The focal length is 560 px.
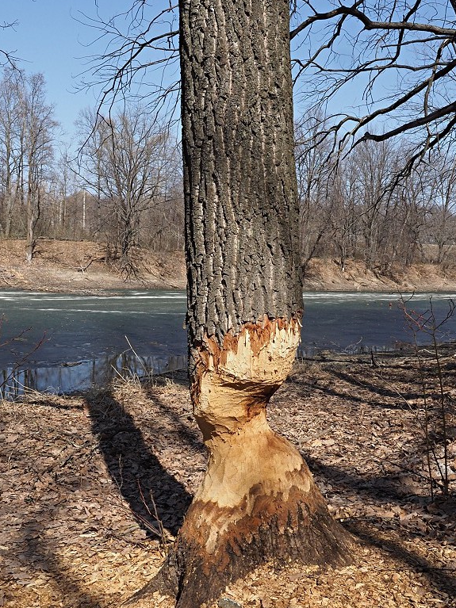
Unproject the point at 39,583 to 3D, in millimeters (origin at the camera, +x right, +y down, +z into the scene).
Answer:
(-1078, 1603, 3198)

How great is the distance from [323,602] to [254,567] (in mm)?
383

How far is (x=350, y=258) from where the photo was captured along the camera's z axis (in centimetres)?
4016

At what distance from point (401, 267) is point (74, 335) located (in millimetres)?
27964

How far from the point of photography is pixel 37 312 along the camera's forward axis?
22.1m

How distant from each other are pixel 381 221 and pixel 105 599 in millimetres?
8318

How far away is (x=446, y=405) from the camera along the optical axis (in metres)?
6.05

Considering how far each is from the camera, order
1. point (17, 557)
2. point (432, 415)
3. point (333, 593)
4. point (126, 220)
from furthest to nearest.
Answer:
point (126, 220), point (432, 415), point (17, 557), point (333, 593)

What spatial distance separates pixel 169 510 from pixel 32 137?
132ft

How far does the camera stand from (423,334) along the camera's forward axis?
17218 millimetres

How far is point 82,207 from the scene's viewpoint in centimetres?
5580

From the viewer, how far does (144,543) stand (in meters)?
3.70

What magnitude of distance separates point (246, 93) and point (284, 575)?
7.73 feet

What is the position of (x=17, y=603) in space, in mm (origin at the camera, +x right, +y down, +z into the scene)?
(-1128, 1606, 2994)

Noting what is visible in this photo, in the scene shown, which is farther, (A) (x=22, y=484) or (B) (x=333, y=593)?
(A) (x=22, y=484)

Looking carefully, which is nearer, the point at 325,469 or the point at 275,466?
the point at 275,466

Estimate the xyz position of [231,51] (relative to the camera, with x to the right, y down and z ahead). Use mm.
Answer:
(17, -1198, 2651)

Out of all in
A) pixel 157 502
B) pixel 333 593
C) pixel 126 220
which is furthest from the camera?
pixel 126 220

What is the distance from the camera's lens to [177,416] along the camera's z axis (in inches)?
275

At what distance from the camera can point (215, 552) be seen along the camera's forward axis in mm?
2763

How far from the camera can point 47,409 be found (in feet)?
24.9

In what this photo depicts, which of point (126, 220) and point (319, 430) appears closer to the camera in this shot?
point (319, 430)

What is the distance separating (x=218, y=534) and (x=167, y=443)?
3222 millimetres
